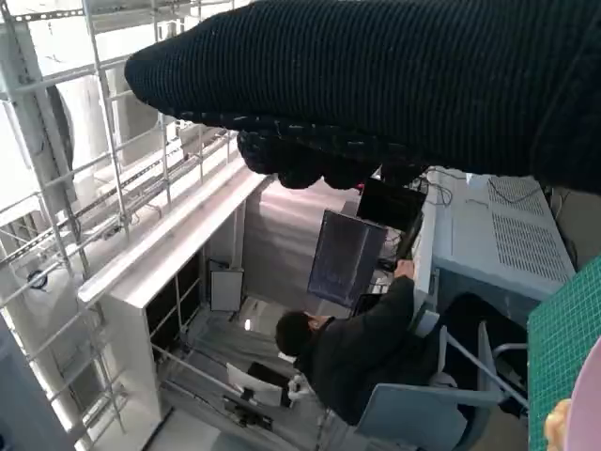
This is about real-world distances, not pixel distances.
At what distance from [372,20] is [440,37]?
0.037 feet

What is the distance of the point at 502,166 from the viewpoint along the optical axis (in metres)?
0.061

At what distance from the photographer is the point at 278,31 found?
0.221 ft

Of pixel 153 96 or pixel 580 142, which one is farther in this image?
pixel 153 96

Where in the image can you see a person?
(362, 352)

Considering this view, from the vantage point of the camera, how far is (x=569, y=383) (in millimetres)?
411

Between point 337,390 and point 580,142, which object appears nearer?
point 580,142

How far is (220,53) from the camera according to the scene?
0.237 feet

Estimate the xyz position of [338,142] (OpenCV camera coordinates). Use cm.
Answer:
(0.7, -1.5, 7.1)

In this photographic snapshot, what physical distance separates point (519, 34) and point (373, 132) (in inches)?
0.98

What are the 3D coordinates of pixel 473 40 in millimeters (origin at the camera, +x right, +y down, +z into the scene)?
(26, -28, 56)

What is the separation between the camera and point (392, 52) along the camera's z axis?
2.39 inches

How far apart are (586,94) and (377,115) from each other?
2.9cm

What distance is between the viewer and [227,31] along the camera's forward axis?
7.2 cm

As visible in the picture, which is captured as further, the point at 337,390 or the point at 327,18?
the point at 337,390

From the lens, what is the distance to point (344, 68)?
0.209 ft

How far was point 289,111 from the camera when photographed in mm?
71
